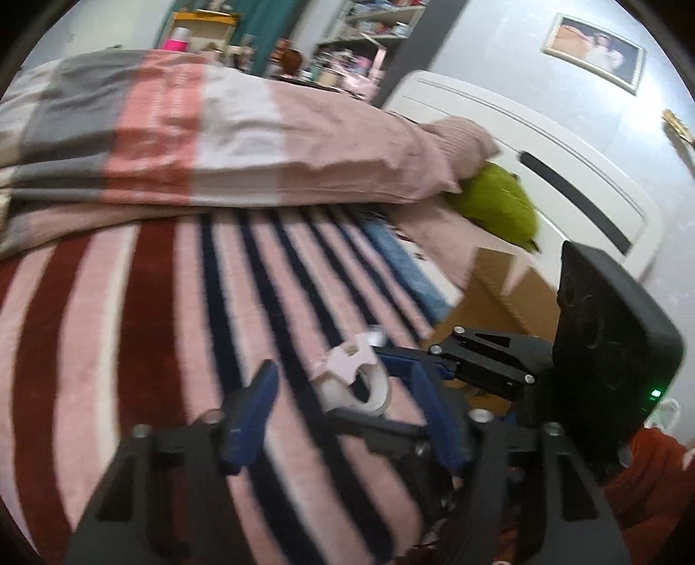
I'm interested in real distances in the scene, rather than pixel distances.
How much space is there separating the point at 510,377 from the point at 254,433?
13.6 cm

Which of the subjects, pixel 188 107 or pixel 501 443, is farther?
pixel 188 107

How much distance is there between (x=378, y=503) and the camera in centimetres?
19.8

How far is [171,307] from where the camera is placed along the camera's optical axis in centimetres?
26.0

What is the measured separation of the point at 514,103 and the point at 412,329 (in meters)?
1.06

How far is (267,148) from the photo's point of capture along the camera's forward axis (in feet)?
1.33

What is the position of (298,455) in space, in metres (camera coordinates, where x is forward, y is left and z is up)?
(0.210, 0.043, -0.148)

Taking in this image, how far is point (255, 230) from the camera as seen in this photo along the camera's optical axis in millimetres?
441

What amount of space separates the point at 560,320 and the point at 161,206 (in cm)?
50.0

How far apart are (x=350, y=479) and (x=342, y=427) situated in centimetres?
14.4

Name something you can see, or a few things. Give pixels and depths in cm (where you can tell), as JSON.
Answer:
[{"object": "tape roll", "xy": [354, 385]}, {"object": "green pillow", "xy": [500, 209], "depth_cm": 66.9}, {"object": "white headboard", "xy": [565, 174]}, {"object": "open cardboard box", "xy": [491, 304], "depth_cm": 25.5}]

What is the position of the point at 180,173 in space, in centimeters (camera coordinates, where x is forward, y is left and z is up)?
(33.1, 26.1, 19.1)

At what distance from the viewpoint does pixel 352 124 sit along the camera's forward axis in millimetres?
510

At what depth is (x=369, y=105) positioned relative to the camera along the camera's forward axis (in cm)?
56.0

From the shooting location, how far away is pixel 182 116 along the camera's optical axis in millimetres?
310

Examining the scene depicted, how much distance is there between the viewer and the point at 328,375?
0.12 meters

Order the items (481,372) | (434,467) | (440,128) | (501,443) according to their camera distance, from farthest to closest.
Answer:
1. (440,128)
2. (481,372)
3. (434,467)
4. (501,443)

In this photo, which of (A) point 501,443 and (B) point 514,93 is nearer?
(A) point 501,443
